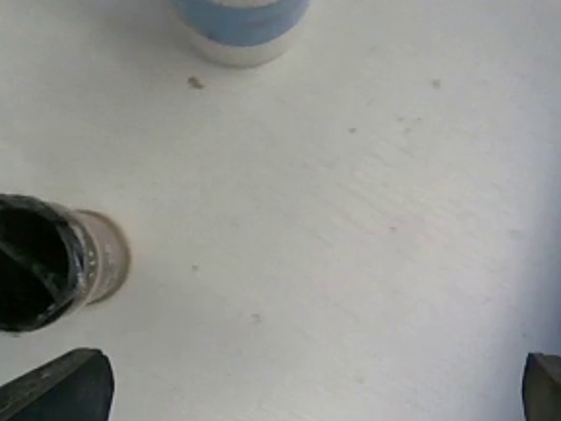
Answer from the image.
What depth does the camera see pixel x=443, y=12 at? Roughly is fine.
345 mm.
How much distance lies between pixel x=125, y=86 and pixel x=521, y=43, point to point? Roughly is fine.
177 mm.
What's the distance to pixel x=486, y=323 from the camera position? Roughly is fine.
341 mm.
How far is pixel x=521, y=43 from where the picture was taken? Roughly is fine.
346 mm.
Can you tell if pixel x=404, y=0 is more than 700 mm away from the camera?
No.
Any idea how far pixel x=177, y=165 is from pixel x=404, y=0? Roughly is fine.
124 mm.
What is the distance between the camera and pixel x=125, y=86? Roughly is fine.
338 mm.
